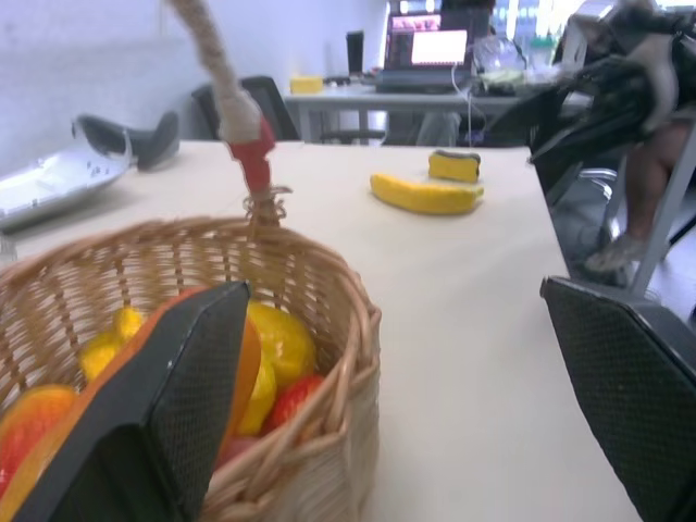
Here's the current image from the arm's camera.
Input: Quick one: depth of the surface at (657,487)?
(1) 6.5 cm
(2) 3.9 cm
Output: (1) 6.5 cm
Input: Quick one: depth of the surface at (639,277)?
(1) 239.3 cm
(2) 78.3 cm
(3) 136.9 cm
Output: (3) 136.9 cm
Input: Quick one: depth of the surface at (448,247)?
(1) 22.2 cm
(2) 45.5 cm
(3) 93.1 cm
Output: (2) 45.5 cm
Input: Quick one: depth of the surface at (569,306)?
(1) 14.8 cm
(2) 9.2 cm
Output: (2) 9.2 cm
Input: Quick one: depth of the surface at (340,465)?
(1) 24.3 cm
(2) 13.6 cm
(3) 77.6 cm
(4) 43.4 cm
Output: (2) 13.6 cm
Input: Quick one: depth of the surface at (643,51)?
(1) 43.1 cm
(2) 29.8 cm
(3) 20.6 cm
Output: (2) 29.8 cm
